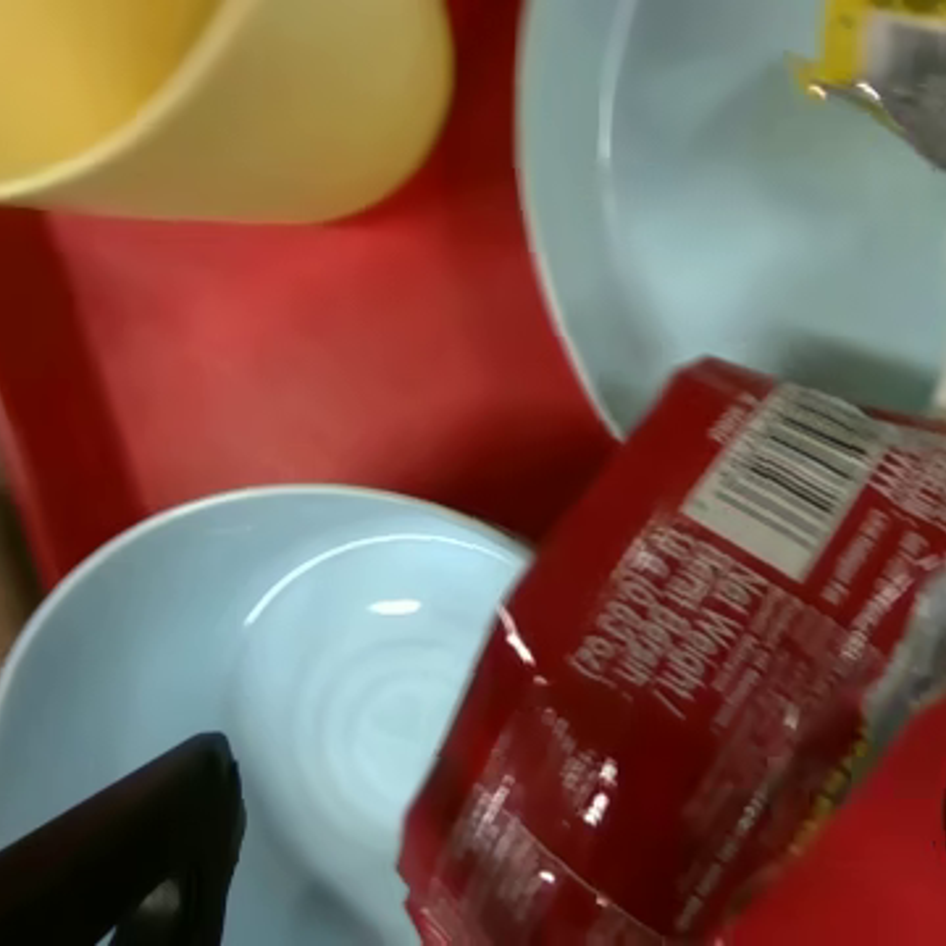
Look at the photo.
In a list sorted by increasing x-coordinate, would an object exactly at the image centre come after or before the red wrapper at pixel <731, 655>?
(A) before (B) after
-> A
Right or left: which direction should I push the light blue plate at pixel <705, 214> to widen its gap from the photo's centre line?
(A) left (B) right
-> B
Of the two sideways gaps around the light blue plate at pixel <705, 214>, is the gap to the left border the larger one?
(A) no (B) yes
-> B
